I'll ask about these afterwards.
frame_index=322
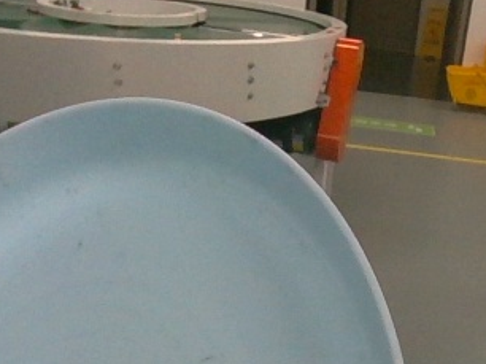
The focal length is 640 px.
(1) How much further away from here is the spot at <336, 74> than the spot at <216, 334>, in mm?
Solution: 2005 mm
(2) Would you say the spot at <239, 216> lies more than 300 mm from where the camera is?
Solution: No
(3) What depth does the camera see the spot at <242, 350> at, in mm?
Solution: 138 mm
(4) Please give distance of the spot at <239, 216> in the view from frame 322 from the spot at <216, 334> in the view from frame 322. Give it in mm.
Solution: 28 mm
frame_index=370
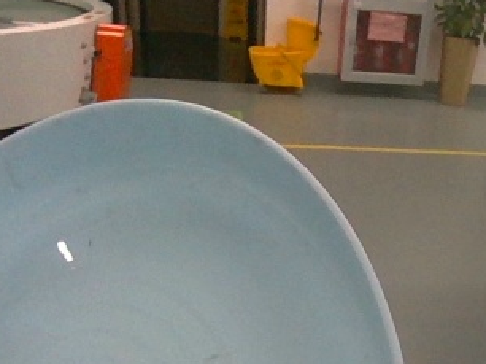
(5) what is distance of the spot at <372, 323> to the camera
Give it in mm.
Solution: 111 mm
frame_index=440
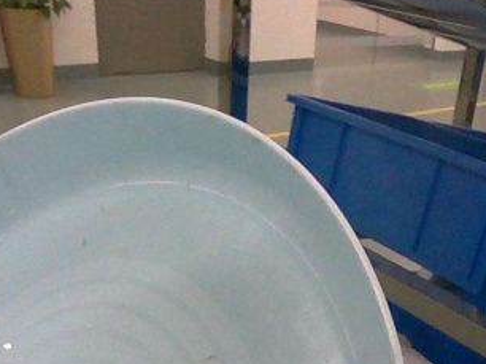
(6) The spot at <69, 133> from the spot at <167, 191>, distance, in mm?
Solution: 29 mm
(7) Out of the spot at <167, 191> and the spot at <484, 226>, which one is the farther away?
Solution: The spot at <484, 226>
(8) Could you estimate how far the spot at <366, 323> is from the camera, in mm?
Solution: 110 mm
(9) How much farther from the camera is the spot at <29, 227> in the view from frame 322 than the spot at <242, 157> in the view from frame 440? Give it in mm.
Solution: 40 mm
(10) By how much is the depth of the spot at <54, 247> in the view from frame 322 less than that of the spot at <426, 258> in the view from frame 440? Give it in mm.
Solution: 708 mm
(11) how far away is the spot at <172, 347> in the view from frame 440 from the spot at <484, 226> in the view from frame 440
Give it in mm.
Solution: 744 mm
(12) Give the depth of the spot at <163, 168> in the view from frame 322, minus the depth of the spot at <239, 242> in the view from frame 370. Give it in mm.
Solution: 24 mm
